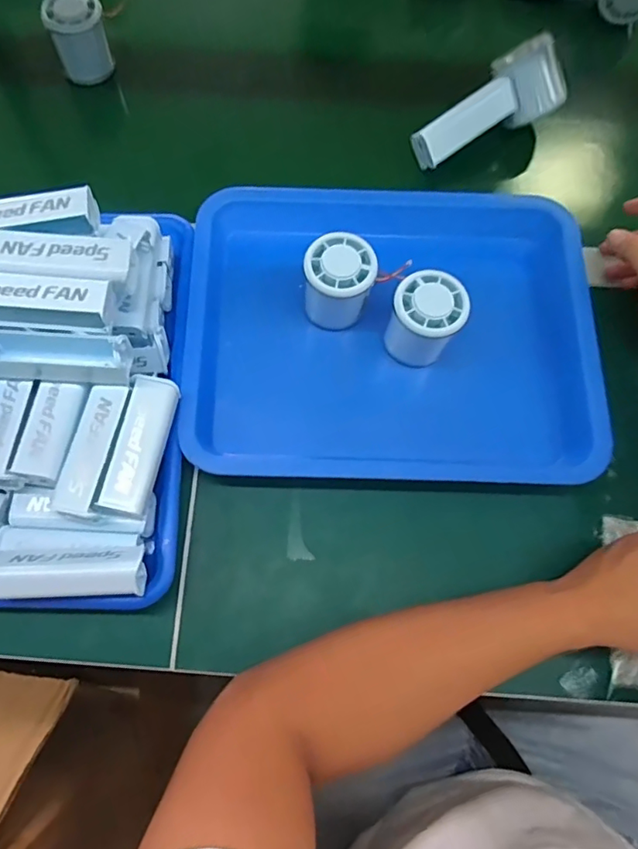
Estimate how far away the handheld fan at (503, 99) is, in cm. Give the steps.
Opposite edges: (410, 141), (561, 65)
Real size: about 16.4 cm
Size in pixels = sqrt((561 - 410)^2 + (141 - 65)^2) = 169 px
Focal length: about 540 px
Depth = focal length * real size / size in pixels = 540 * 16.4 / 169 = 52.4 cm
